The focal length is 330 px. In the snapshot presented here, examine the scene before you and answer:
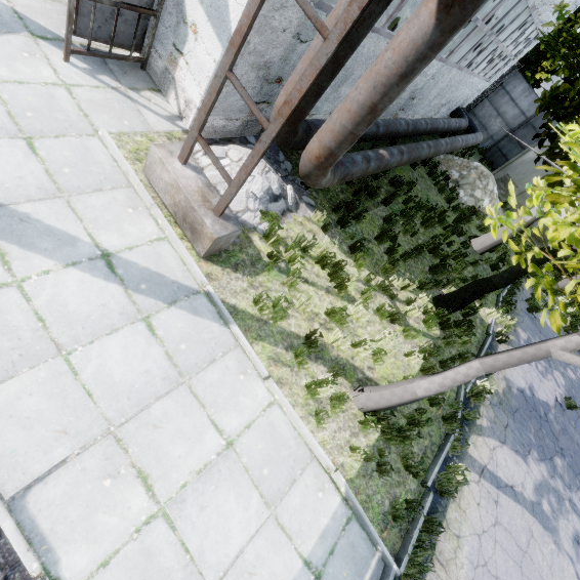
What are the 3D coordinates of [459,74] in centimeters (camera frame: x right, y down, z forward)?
(655, -835, 1315)

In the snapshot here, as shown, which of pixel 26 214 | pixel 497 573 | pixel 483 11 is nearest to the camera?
pixel 26 214

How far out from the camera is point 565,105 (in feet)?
20.5

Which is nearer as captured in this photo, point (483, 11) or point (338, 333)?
point (338, 333)

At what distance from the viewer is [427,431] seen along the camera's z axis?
659 cm

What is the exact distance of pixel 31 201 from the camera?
4.10m

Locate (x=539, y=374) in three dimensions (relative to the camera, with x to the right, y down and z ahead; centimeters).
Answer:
(835, 285, 1124)

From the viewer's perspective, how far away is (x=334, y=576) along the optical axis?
4217 millimetres

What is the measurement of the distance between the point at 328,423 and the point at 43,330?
4.14 m

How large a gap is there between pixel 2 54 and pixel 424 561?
32.0ft

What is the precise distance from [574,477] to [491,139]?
64.9 ft

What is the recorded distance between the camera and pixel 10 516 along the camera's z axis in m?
2.69

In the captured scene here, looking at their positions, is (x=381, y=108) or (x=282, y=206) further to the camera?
(x=282, y=206)

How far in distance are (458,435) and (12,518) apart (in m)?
7.57

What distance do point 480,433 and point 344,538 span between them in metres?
4.75

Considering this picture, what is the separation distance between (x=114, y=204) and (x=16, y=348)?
93.7 inches

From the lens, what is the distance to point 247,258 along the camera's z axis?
5842mm

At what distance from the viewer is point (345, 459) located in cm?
514

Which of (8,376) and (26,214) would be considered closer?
(8,376)

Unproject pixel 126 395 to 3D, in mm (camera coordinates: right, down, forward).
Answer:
(-1918, 1233, 3749)

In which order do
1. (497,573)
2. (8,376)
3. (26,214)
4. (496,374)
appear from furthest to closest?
(496,374) > (497,573) > (26,214) > (8,376)

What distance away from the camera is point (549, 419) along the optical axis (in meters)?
10.1

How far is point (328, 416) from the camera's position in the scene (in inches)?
191
